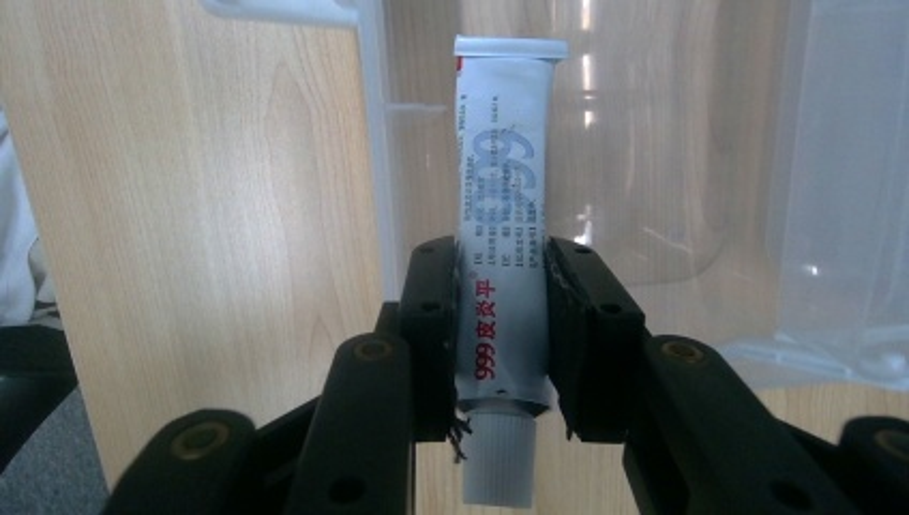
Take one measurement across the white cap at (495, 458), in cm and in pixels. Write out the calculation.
True span ≈ 1.4 cm
Endpoints: (465, 457), (533, 461)
Span in pixels = √((533 - 465)² + (461 - 457)²) = 68 px
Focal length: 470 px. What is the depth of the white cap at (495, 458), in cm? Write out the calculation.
Depth = focal length × true span / span in pixels = 470 × 1.4 / 68 = 9.7 cm
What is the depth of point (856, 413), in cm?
29.6
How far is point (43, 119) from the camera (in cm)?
21.2
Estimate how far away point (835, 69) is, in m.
0.241
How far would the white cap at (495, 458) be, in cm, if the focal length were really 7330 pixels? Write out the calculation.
Depth = focal length × true span / span in pixels = 7330 × 1.4 / 68 = 150.9 cm
